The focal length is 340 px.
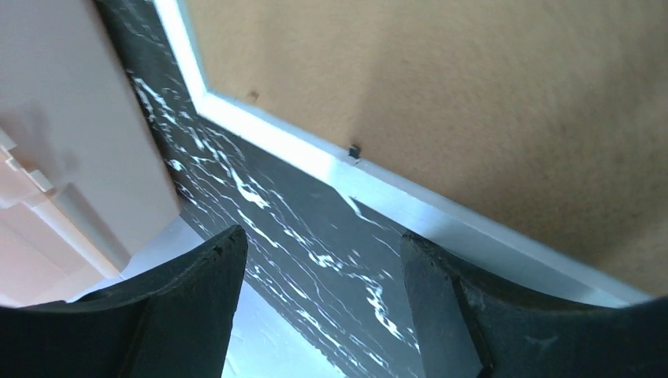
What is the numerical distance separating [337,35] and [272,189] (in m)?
0.145

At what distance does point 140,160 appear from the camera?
348 millimetres

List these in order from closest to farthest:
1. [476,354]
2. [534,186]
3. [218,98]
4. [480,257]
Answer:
[476,354]
[534,186]
[480,257]
[218,98]

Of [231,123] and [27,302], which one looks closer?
[231,123]

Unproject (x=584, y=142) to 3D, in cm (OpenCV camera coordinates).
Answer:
(6.5, -1.3, 8.6)

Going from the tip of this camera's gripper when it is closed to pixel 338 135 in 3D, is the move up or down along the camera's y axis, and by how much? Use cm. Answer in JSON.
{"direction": "up", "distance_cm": 4.3}

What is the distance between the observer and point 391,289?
0.219 m

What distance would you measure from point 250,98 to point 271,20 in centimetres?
5.3

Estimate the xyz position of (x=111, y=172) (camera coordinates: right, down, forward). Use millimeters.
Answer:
(-208, -19, 323)

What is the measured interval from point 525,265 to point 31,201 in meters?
0.341

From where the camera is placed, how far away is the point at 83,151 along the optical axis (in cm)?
28.7

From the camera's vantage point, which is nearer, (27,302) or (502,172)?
(502,172)

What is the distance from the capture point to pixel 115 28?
0.854 feet

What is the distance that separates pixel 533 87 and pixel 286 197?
0.175 meters

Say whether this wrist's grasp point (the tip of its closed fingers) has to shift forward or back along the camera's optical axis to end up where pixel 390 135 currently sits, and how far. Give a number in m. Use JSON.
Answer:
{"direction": "back", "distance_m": 0.019}

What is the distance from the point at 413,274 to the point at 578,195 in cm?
5.8

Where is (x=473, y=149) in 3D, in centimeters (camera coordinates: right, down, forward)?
(4.7, -1.4, 10.9)

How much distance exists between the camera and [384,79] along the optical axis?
0.116 m

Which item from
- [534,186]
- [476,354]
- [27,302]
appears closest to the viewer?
[476,354]

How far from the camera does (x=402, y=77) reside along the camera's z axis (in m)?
0.110

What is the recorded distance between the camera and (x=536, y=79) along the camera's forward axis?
0.084 meters

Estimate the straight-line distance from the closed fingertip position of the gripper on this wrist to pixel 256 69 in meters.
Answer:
0.083

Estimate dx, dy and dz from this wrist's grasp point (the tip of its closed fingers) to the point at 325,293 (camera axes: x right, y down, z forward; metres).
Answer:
(0.000, 0.072, 0.154)

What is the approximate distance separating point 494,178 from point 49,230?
1.178 feet

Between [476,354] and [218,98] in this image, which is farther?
[218,98]

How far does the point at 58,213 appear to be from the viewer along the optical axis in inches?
11.53

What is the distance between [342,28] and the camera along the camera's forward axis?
0.375ft
